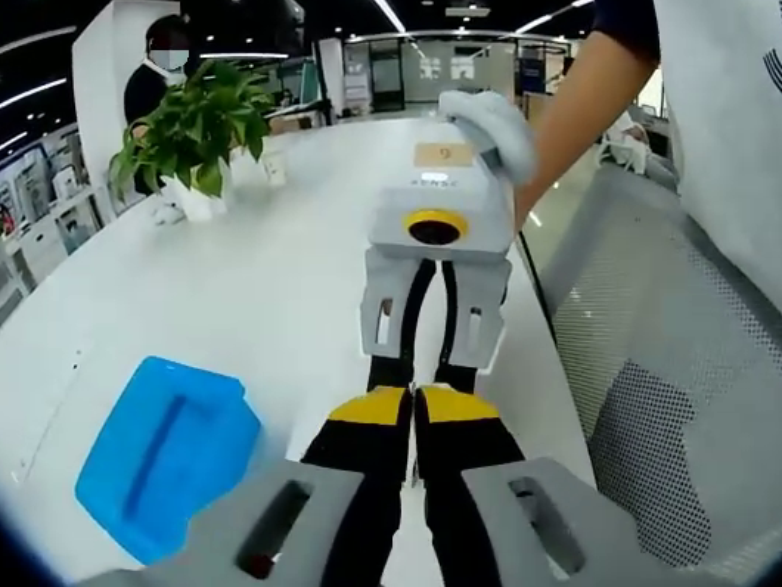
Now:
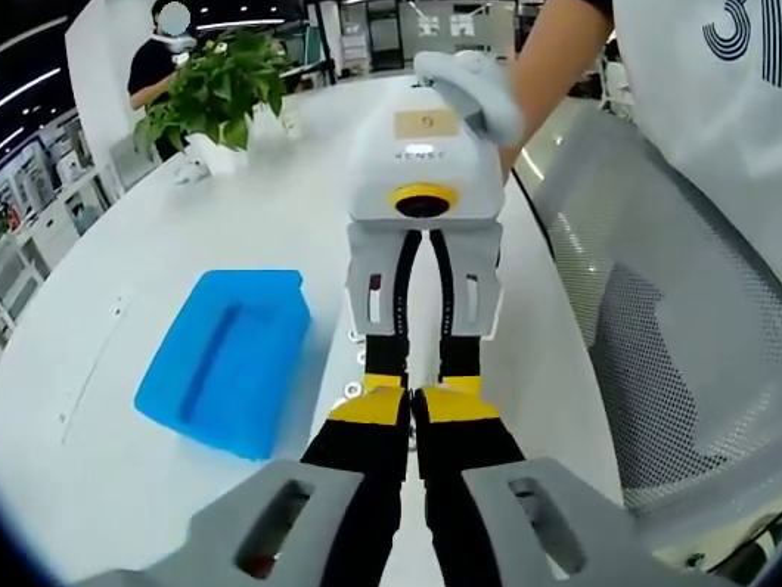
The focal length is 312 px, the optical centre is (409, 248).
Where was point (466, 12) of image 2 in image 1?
[467, 54]
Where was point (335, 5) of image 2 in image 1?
[339, 43]
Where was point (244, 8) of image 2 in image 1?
[249, 39]
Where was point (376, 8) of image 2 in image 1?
[379, 48]
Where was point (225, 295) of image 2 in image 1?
[169, 385]
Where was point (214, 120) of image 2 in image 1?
[187, 162]
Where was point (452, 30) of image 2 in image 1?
[452, 72]
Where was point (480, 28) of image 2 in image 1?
[480, 71]
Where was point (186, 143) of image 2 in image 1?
[162, 184]
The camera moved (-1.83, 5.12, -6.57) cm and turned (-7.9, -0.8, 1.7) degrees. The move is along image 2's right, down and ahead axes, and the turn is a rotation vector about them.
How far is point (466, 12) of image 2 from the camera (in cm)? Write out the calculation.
In image 1: (467, 54)
Lens distortion: too large to triangulate
Depth by eye: about 459.9 cm
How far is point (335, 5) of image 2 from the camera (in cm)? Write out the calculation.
In image 1: (339, 43)
Lens distortion: too large to triangulate
Depth by eye: about 464.6 cm
